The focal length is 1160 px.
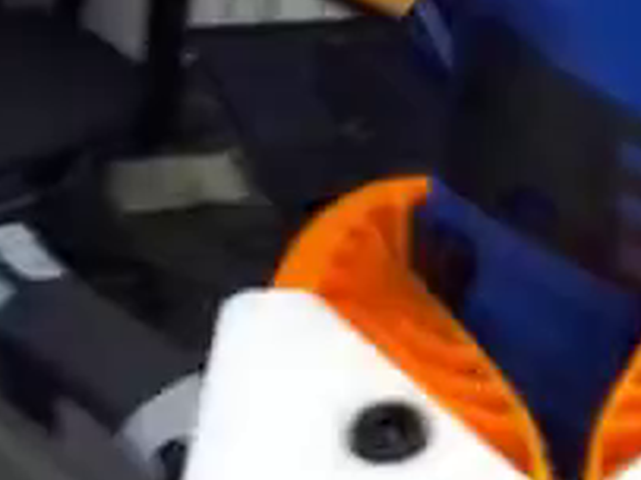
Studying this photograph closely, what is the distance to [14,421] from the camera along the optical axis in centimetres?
53.6

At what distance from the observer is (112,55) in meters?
1.87

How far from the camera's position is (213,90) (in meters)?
1.07

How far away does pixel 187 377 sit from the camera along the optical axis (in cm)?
49.2

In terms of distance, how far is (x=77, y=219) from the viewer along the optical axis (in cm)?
241.5

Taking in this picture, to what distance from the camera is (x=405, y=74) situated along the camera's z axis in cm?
112.5

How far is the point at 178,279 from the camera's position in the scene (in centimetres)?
230.7

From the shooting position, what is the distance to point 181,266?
2.34 metres

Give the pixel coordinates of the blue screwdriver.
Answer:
(576, 146)
